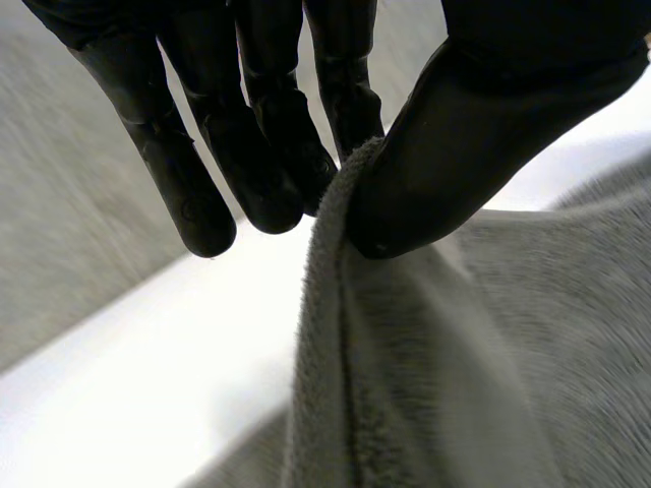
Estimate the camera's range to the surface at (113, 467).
0.244 m
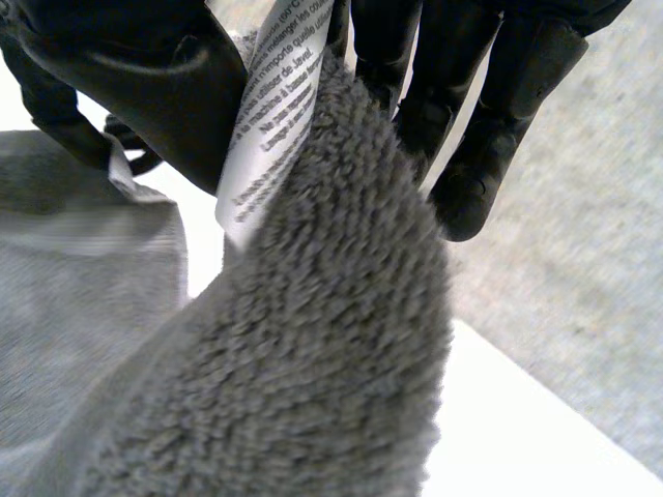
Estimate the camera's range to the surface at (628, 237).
0.569 m
